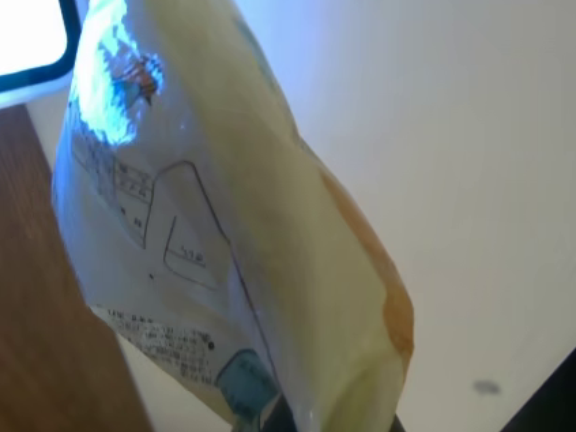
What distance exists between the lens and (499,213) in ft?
0.715

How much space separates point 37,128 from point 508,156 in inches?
11.38

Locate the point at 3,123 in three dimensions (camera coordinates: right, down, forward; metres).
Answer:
(-0.170, -0.056, 0.283)

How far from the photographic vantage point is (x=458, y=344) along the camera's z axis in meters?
0.291

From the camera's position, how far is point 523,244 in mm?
224

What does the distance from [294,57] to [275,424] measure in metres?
0.177

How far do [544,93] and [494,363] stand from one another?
0.635 ft

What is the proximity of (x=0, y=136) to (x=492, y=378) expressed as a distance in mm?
359

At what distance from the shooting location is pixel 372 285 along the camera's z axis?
0.083 metres

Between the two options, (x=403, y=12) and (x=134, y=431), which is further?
(x=134, y=431)

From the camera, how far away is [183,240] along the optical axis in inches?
3.70

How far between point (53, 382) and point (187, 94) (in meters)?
0.395

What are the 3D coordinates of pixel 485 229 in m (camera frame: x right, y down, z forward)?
(0.106, 0.007, 0.227)

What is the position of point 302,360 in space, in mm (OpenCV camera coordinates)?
(3, 24, 73)

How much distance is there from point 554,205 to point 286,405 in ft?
0.617

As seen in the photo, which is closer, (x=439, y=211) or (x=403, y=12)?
(x=403, y=12)

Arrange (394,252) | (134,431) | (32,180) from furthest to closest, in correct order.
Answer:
(134,431) > (32,180) > (394,252)

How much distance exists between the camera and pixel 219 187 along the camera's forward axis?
0.082 meters

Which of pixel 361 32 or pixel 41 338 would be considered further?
pixel 41 338

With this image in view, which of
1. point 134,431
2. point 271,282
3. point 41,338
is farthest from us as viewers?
point 134,431

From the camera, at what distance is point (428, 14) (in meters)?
0.175

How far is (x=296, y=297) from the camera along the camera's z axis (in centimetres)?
7.6

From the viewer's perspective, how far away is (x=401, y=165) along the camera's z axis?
0.222 meters
